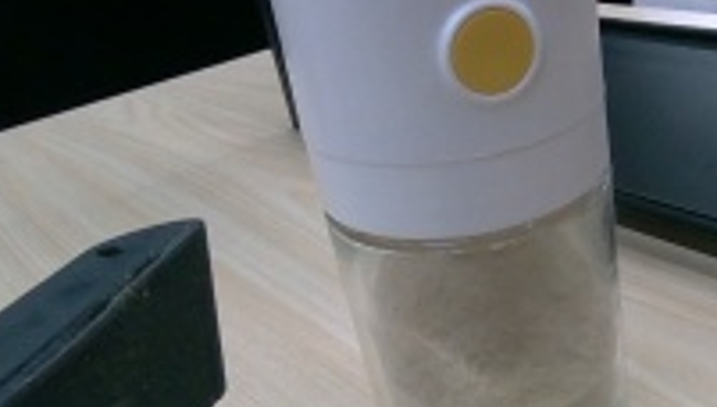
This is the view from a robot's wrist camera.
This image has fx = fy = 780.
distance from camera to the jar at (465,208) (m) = 0.14
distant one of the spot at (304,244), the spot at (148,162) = spot at (148,162)
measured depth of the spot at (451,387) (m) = 0.16
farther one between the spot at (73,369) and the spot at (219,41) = spot at (219,41)
